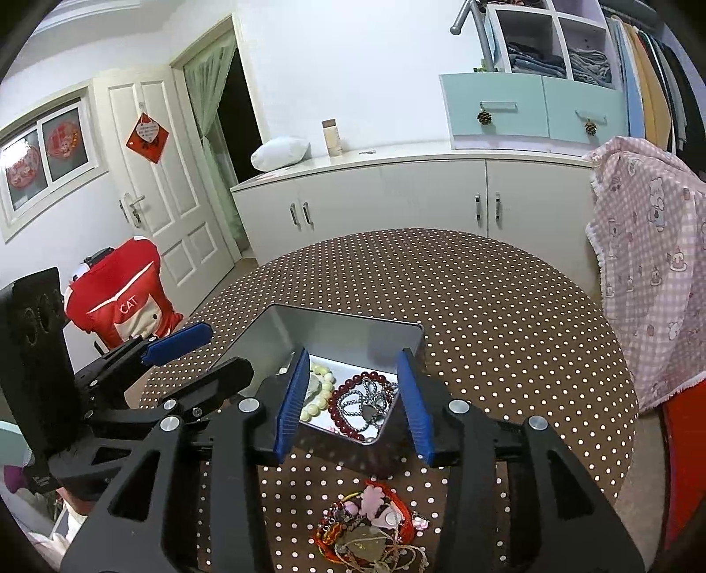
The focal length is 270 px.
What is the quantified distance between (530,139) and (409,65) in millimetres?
687

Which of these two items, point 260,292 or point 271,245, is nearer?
point 260,292

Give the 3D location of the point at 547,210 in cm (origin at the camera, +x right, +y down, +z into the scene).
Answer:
(65.9, -26.1, 72.0)

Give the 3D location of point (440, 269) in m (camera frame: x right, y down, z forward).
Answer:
(0.116, -0.023, 0.348)

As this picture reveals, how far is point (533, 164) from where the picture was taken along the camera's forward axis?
664 millimetres

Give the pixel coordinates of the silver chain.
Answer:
(371, 401)

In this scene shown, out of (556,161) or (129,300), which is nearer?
(556,161)

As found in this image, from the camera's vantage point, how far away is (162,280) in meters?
1.542

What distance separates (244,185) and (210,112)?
1.194m

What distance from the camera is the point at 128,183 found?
119.6 cm

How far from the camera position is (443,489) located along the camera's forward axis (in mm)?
136

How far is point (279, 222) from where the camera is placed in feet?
3.945

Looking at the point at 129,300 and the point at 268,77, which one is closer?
the point at 129,300

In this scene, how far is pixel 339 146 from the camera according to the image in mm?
1233

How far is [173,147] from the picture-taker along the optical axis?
1528 mm

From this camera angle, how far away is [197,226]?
73.89 inches

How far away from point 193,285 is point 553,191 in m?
2.223

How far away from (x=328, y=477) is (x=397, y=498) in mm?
53

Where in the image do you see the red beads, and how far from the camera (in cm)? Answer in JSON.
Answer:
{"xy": [353, 384], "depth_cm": 22.4}
